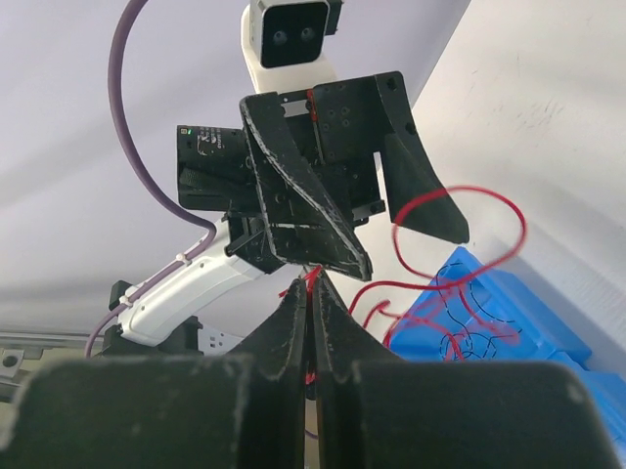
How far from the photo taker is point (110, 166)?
67.2 centimetres

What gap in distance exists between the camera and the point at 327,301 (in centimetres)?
11.6

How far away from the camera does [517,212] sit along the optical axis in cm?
51.0

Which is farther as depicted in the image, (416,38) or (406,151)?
(416,38)

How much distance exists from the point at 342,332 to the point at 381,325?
630 mm

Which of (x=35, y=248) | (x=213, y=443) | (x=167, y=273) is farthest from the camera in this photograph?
(x=35, y=248)

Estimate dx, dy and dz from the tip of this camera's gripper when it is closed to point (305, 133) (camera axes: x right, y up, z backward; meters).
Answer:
(-0.004, 0.084, -0.087)

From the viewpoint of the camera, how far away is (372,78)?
24.9 centimetres

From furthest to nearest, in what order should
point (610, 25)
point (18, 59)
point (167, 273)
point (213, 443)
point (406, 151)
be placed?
point (18, 59) → point (610, 25) → point (167, 273) → point (406, 151) → point (213, 443)

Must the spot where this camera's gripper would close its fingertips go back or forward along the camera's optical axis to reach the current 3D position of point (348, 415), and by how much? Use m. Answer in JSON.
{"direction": "back", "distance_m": 0.111}

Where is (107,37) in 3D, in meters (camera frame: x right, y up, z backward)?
(-0.312, 0.304, -0.568)

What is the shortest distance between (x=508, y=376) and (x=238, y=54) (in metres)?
0.710

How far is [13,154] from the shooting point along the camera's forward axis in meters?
0.610

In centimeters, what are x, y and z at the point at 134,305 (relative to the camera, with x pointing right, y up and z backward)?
(-20.2, -7.4, -42.6)

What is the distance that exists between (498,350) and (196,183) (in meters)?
0.427

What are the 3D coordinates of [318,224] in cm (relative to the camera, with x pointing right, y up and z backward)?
(0.2, 0.9, -22.0)

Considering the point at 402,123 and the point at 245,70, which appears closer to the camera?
the point at 402,123

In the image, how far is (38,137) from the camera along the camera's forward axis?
0.608 meters

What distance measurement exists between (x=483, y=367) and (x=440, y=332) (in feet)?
1.769

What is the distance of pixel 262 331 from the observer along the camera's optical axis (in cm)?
9.3

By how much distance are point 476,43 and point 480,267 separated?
1.392 feet

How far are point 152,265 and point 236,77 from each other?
0.426 meters

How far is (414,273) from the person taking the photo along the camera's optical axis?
0.646m

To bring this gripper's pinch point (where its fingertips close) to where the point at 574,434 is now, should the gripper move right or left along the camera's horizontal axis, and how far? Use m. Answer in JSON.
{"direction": "right", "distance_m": 0.022}

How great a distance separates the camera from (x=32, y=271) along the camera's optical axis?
0.727 metres

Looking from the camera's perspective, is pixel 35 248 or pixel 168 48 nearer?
pixel 168 48

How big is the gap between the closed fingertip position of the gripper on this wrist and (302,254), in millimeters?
84
